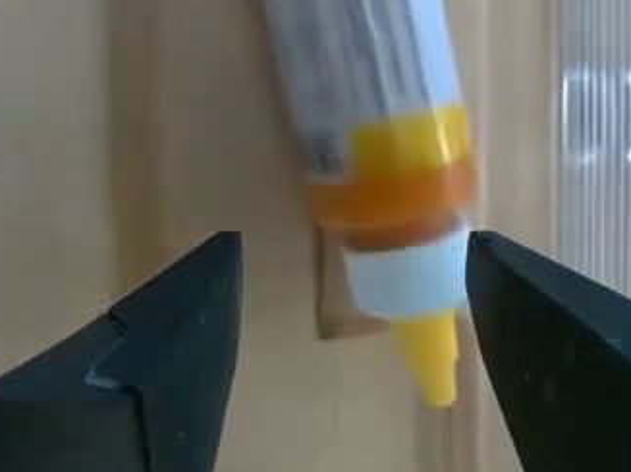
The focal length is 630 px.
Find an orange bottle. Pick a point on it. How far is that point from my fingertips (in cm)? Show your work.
Where the fingertips would meet: at (370, 270), depth ≈ 10.9 cm
Orange bottle: at (359, 35), depth ≈ 10.6 cm
Ahead = object depth − fingertip depth = 10.6 − 10.9 = -0.3 cm
Right of the fingertips ≈ -0.2 cm
Down from the fingertips ≈ -4.0 cm
Distance = √(ahead² + right² + down²) = √((-0.3)² + (-0.2)² + (-4.0)²) = 4.0 cm
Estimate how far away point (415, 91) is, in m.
0.109
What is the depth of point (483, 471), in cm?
15.3
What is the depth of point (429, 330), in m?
0.119
